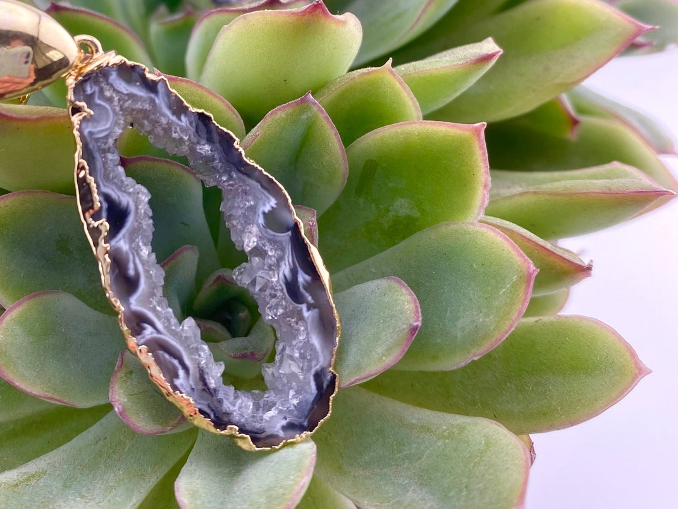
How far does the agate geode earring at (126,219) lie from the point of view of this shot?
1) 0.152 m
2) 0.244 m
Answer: 1
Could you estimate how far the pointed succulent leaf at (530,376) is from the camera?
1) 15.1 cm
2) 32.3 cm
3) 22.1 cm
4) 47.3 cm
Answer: 1
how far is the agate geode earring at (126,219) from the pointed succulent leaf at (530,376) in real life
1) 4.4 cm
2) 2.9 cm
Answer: 1
